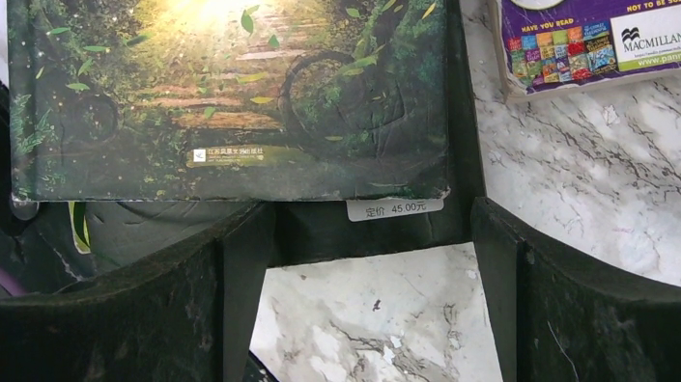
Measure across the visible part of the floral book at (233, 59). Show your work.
True span ≈ 14.9 cm
Edges: (10, 59), (443, 59)
Span in the image = 443 - 10 = 433 px
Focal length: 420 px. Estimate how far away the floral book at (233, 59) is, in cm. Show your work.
Distance = focal length × true span / span in the image = 420 × 14.9 / 433 = 14.5 cm
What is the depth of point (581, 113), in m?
0.241
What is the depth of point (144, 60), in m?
0.141
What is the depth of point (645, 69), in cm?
21.0
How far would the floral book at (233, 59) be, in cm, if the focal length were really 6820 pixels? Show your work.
Distance = focal length × true span / span in the image = 6820 × 14.9 / 433 = 234.7 cm
